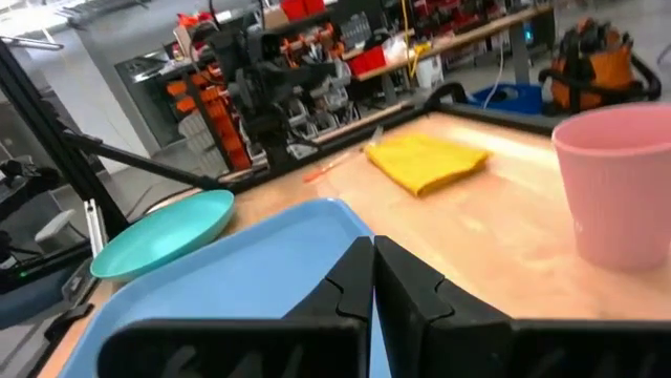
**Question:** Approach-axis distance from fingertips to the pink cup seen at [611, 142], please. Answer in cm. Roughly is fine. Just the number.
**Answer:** 16

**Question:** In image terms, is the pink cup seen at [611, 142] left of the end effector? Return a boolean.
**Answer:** False

